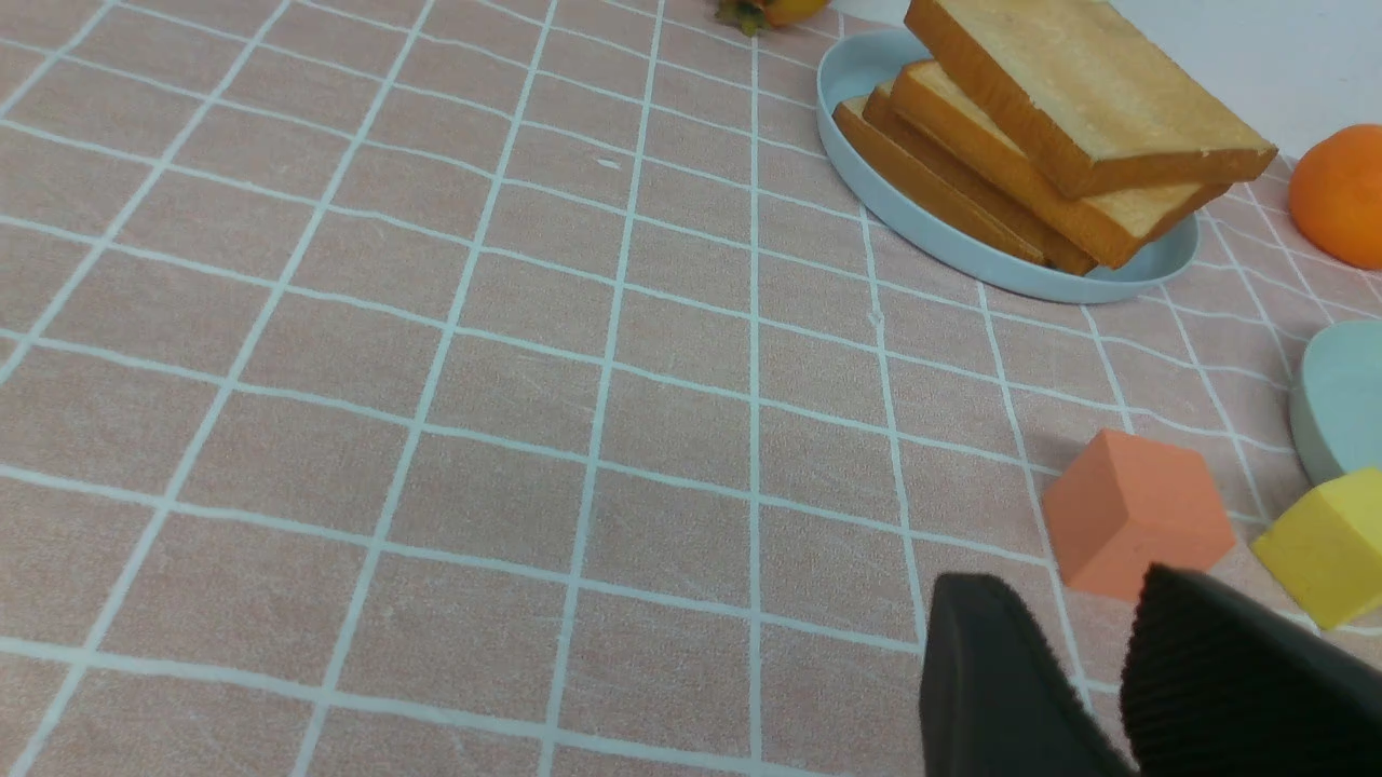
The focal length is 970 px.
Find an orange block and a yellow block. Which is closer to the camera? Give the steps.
Orange block: at (1135, 518), depth ≈ 27.8 cm
Yellow block: at (1323, 544), depth ≈ 31.7 cm
Comparison: 27.8 < 31.7
Answer: orange block
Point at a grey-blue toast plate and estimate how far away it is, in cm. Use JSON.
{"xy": [918, 222], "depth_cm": 40.8}
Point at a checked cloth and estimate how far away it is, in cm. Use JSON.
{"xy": [487, 432], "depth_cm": 29.1}
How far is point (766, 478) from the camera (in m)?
0.32
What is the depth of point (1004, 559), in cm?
31.7
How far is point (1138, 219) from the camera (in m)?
0.37
